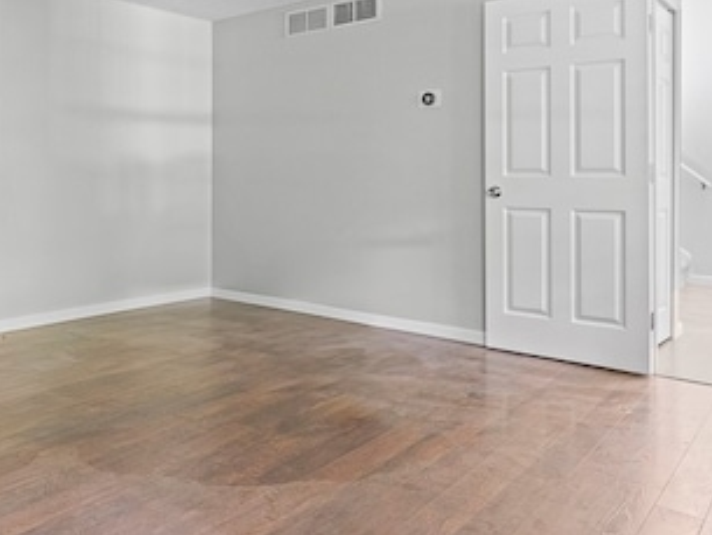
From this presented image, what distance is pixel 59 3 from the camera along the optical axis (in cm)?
438

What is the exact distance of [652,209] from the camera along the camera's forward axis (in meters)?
4.04

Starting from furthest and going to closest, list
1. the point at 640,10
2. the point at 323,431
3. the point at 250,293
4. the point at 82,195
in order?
the point at 250,293 > the point at 82,195 > the point at 640,10 > the point at 323,431

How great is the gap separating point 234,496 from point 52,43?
3547mm

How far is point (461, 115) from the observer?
4581mm

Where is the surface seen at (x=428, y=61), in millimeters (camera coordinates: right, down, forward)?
(464, -1391, 4660)

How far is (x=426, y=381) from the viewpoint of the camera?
3753 mm

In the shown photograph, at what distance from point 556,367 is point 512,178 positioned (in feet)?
3.61

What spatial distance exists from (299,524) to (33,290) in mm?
3115

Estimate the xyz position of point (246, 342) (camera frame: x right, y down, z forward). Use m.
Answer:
(-0.72, 0.47, 4.40)

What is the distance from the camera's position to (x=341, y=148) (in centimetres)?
510

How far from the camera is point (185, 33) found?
546cm

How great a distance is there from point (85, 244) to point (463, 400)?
9.49 ft

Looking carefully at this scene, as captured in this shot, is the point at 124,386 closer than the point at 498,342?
Yes

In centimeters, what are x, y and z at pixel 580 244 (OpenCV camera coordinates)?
(121, -16, 423)

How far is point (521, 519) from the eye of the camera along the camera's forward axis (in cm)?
235

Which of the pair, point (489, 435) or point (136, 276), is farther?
point (136, 276)

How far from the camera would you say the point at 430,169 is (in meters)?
4.74

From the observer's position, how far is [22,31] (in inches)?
163

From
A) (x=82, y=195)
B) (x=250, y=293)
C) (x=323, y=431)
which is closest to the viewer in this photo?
(x=323, y=431)

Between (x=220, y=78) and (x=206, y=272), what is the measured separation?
1713 mm

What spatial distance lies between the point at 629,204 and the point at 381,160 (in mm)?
1578

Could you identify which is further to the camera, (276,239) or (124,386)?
(276,239)
